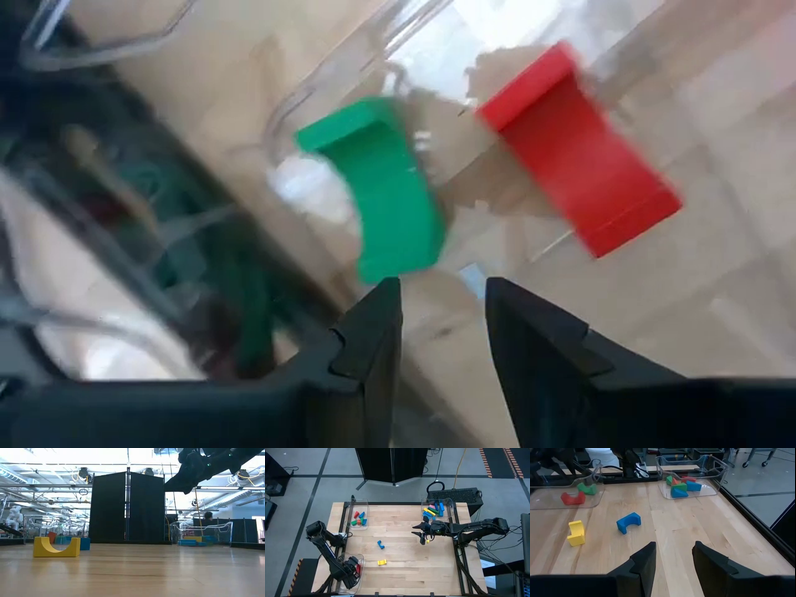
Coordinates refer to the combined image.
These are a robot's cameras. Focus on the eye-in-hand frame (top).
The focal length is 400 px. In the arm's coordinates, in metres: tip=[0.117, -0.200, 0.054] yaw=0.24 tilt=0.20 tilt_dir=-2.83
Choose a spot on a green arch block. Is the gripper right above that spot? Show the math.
Green arch block: at (385, 201)
Going straight down, the gripper lands at: (456, 219)
Gap right in the image: about -0.026 m
Gap up in the image: about 0.013 m
Image right, in the arm's axes = (cos(yaw), sin(yaw)) = (cos(0.24), sin(0.24)) = (0.971, 0.238)
Image up, in the arm's axes = (-sin(yaw), cos(yaw)) = (-0.238, 0.971)
Move = gap right * image right + gap up * image up = -0.026 * (0.971, 0.238) + 0.013 * (-0.238, 0.971) = (-0.028, 0.006) m
New position = tip + move = (0.117, -0.200) + (-0.028, 0.006) = (0.089, -0.194) m
Length of the move = sqrt((-0.028)^2 + 0.006^2) = 0.029 m
Lined up (within 0.02 m)? 0.029 >= 0.02, so no
